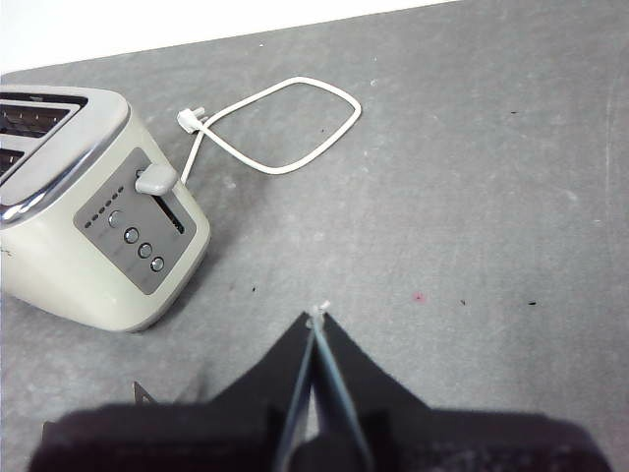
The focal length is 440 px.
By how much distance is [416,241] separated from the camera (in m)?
0.426

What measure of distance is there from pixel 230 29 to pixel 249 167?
379 mm

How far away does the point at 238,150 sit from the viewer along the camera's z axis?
0.586 metres

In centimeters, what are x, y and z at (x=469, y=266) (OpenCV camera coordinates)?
(13.0, 2.9, 39.5)

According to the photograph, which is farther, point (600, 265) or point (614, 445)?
point (600, 265)

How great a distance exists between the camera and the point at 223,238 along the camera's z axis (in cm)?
49.0

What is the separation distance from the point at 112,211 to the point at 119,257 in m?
0.039

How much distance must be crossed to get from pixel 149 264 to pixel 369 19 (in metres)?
0.546

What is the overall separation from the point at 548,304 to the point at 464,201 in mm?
130

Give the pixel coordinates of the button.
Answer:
(132, 235)

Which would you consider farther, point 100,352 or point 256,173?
point 256,173

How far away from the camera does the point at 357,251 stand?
0.436 m

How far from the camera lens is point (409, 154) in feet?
1.647

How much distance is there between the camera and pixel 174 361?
1.336 feet

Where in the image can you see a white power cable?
(277, 170)

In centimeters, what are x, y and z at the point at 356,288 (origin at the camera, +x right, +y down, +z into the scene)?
(3.1, 5.0, 40.9)

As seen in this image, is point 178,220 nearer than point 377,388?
No

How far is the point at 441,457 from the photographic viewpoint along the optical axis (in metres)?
0.054

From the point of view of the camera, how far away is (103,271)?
357 millimetres
